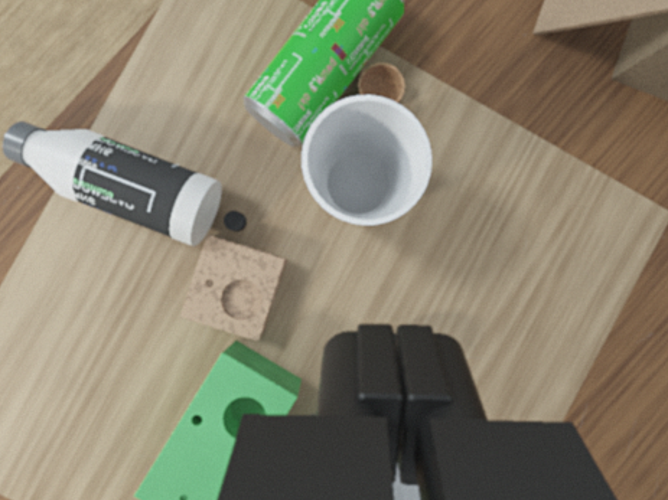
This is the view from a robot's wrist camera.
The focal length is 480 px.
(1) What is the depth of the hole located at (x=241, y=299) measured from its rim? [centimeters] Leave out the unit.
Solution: 0.6
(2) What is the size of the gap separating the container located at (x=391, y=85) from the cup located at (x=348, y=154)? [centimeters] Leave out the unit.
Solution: 2.8
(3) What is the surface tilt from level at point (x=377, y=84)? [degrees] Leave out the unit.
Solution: 1
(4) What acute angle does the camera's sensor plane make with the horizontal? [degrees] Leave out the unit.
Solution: 1
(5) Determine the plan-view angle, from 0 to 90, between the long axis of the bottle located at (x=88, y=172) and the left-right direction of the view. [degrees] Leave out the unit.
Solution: 21
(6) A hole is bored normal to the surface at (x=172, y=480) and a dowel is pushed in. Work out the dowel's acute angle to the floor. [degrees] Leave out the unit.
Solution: 90
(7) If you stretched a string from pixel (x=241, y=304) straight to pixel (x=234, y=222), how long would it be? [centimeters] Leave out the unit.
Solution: 6.3
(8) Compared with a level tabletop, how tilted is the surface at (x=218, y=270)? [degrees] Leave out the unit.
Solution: 0
